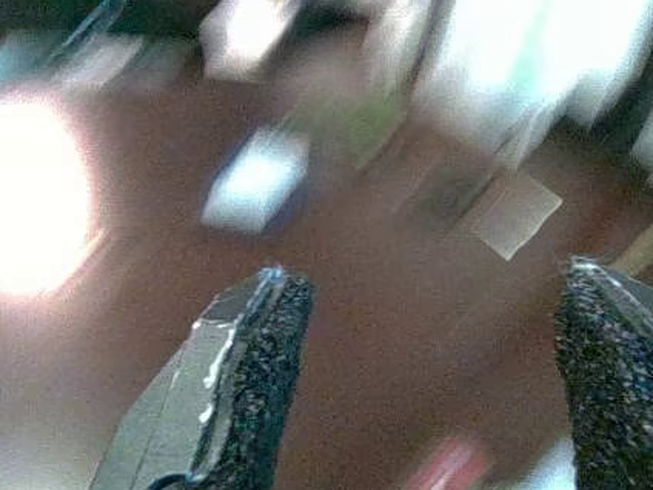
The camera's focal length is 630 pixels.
Is pixel (499, 227) or pixel (182, 418) the nearer one?
=> Pixel (182, 418).
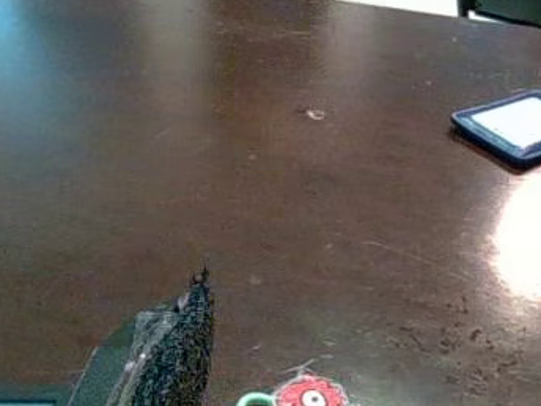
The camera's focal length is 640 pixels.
Is pixel (33, 63) or pixel (419, 358) the nearer one?
=> Pixel (419, 358).
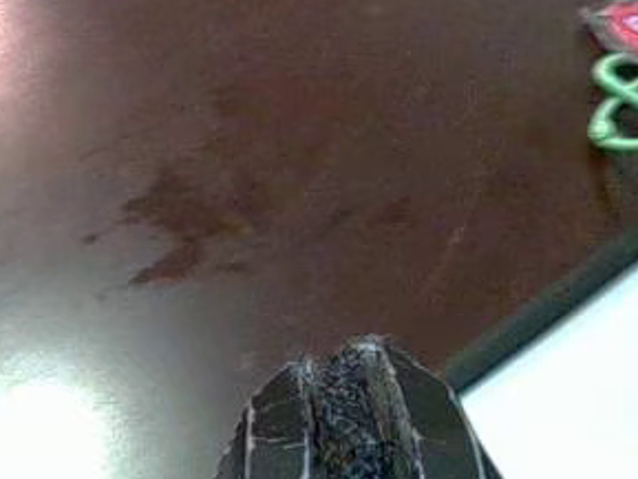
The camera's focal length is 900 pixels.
Is pixel (506, 153) or pixel (431, 1) the nearer one?
=> Pixel (506, 153).
